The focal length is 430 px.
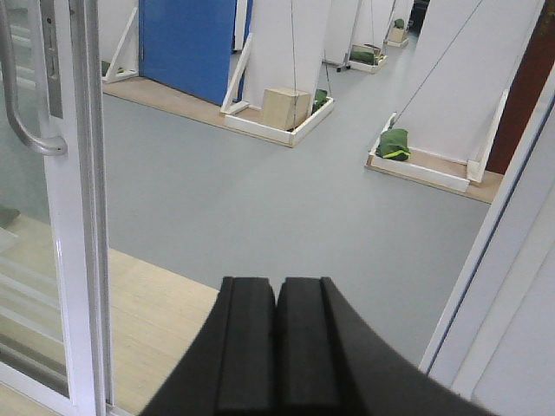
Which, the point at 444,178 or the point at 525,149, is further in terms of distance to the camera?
the point at 444,178

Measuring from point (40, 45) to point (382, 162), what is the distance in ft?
7.619

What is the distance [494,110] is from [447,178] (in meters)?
0.627

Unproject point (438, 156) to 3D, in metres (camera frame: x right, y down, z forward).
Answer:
(1.172, -0.267, 3.072)

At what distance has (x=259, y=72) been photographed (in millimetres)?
3243

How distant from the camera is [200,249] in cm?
175.9

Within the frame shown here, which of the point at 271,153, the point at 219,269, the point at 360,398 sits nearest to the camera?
the point at 360,398

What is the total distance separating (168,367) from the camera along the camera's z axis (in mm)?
1224

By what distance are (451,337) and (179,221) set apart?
150.7cm

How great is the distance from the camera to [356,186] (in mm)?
2486

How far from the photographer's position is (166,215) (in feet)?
6.372

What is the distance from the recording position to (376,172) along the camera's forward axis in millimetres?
2708

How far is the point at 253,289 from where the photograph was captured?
0.101 metres

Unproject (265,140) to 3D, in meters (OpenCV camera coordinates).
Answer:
(-0.056, -0.357, 2.884)

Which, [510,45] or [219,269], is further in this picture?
[510,45]

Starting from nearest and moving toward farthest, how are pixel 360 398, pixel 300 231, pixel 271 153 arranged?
pixel 360 398 < pixel 300 231 < pixel 271 153

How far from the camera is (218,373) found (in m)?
0.076

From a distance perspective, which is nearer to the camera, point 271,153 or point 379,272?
point 379,272

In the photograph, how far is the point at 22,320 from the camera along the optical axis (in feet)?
3.336

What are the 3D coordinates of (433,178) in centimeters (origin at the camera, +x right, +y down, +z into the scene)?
(98.0, -9.7, 265.1)

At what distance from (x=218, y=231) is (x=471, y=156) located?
1.996 metres

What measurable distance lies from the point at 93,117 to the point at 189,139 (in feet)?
6.653

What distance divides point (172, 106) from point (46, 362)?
236.5cm
